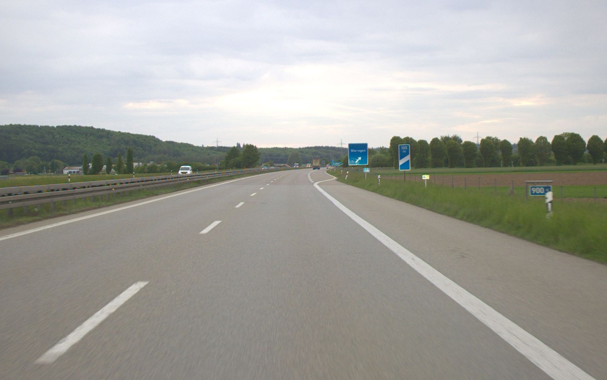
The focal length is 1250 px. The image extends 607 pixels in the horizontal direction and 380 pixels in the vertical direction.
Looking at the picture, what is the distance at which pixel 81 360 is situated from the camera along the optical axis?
947cm

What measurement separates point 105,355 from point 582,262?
11269 millimetres

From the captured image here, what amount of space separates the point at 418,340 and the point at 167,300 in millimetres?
3777

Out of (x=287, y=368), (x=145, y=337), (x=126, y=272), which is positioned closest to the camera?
(x=287, y=368)

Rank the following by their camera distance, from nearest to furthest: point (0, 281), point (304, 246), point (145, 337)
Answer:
point (145, 337) < point (0, 281) < point (304, 246)

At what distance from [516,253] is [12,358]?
13041mm

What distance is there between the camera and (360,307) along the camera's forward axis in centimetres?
1298

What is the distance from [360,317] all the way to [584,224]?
12.1 m

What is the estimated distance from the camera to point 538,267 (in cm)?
1845

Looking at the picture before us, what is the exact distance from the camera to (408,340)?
35.1 ft

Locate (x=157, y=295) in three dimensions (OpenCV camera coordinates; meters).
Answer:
(-1.65, 1.19, 14.08)

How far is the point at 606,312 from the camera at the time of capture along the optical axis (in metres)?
12.8

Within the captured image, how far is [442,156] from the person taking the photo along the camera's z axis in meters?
60.2

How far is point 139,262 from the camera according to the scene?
732 inches

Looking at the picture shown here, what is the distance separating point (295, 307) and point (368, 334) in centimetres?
222

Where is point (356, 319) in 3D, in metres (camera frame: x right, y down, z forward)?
(0.51, 1.24, 12.13)

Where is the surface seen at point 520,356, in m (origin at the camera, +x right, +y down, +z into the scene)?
(1.72, 1.31, 9.87)

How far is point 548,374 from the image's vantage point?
9.00 metres

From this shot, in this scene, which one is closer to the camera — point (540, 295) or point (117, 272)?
point (540, 295)

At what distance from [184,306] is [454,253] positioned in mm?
8880

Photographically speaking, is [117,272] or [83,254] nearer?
[117,272]

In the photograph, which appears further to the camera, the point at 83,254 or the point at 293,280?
the point at 83,254

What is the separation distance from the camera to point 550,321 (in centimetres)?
1207
